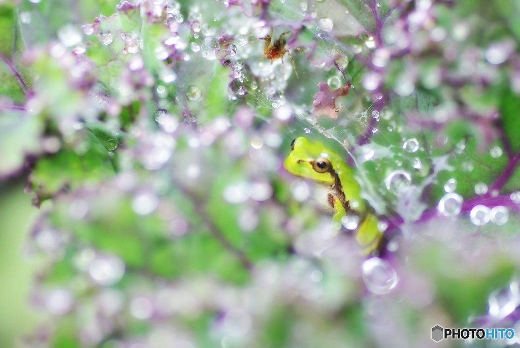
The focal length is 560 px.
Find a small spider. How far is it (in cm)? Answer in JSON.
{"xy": [277, 49], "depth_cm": 12.6}
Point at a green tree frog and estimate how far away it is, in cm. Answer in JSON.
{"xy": [335, 187], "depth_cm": 12.8}
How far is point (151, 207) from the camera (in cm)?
8.3
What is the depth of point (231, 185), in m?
0.09
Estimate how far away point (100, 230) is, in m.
0.08
